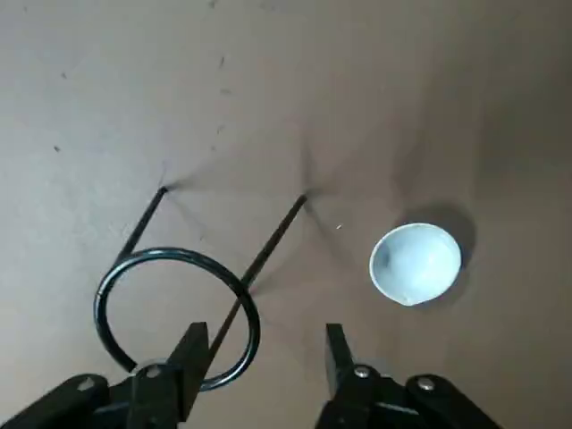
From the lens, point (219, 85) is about 24.4 cm away.
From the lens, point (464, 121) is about 24.1 cm away.
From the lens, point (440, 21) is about 22.2 cm away.
